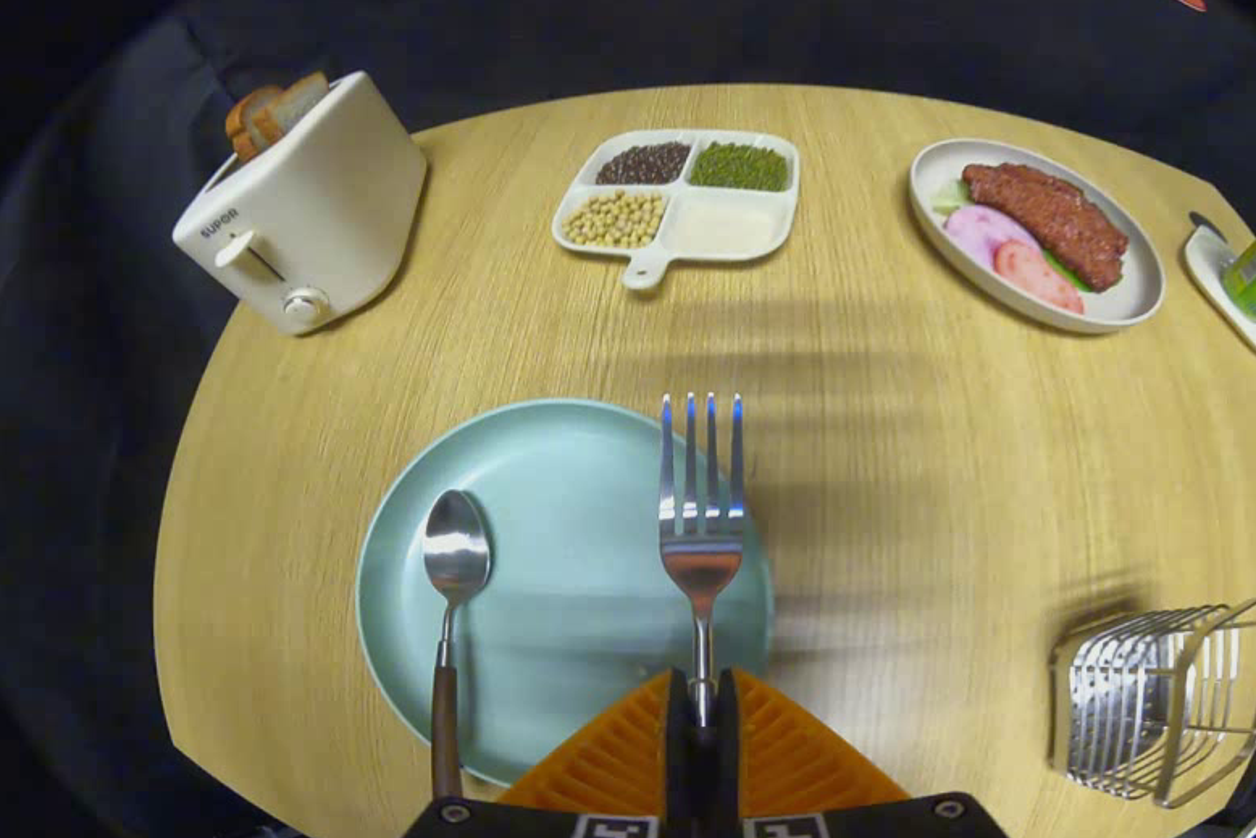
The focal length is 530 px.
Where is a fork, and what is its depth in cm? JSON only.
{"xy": [694, 565], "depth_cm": 15.6}
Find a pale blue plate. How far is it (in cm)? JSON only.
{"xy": [572, 630], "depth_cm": 24.2}
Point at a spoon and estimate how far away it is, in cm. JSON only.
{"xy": [457, 541], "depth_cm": 25.3}
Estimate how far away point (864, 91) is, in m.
0.398
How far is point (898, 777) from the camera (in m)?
0.207
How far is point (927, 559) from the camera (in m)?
0.245
